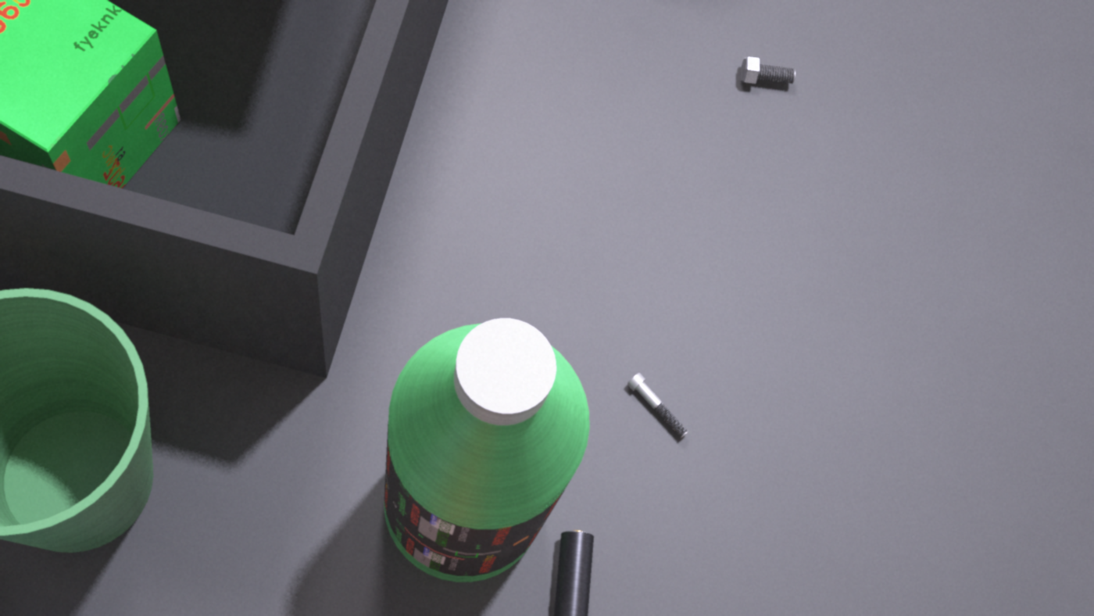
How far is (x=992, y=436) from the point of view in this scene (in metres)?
0.602

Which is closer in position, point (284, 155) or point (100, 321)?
point (100, 321)

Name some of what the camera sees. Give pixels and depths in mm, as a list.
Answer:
- bolt [764, 72]: 648 mm
- bottle [480, 447]: 407 mm

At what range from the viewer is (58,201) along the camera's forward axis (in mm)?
457

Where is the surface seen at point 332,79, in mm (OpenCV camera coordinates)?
(-103, -110, 622)

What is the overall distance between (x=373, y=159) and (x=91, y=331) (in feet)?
0.426

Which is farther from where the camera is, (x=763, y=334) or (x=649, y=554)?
(x=763, y=334)

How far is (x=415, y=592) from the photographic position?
0.542 metres

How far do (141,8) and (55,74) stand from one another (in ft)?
0.375

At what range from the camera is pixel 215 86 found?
2.009ft

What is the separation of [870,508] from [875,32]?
10.03 inches

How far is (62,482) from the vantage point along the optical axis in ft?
1.758

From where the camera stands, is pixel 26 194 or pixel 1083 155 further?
pixel 1083 155

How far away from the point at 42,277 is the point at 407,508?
0.632 feet

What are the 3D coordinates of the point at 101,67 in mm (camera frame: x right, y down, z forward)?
(-181, -97, 523)

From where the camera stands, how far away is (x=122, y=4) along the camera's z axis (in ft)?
2.040

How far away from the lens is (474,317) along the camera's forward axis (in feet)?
1.936

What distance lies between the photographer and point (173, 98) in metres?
0.584
